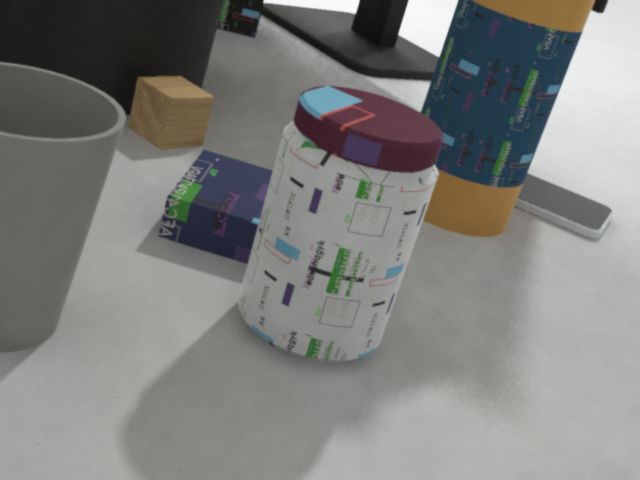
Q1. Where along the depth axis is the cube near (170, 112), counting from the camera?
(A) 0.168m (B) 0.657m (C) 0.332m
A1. B

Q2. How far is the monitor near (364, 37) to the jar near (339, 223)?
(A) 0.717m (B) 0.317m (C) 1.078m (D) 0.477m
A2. A

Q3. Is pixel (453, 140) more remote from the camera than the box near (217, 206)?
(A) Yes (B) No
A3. A

